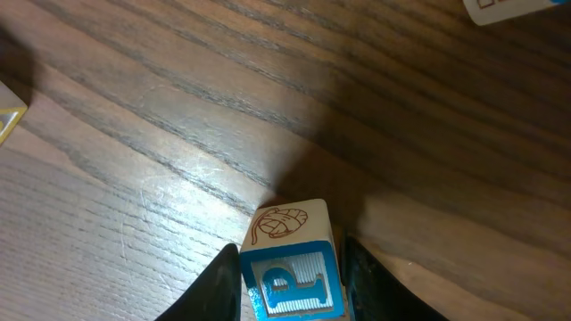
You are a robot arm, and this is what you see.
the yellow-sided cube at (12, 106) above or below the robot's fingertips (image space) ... above
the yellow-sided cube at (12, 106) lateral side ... left
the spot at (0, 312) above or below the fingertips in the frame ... below
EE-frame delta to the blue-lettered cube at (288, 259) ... 0.2 centimetres right, 0.8 centimetres up, 0.6 centimetres back
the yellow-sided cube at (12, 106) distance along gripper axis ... 3.3 centimetres
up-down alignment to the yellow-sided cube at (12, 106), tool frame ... 4.4 centimetres up
